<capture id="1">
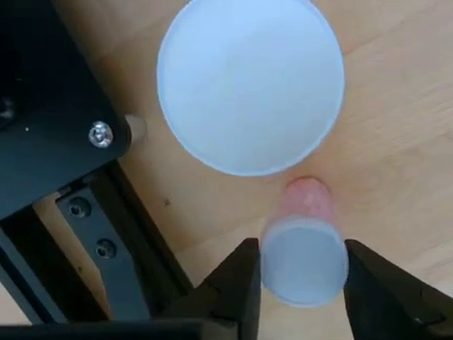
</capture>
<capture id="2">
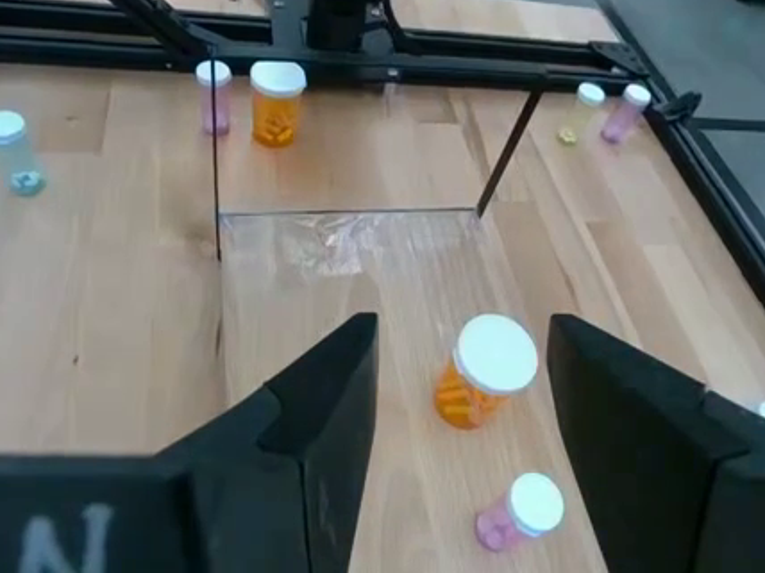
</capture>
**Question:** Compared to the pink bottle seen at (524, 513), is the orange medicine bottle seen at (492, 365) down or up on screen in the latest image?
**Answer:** up

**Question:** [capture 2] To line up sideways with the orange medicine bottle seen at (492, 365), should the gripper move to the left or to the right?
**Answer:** right

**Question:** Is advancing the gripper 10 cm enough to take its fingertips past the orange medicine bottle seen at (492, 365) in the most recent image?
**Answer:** no

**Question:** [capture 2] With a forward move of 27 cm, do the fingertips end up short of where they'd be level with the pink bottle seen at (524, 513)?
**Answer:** no

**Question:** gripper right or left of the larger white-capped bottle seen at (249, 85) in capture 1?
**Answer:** right

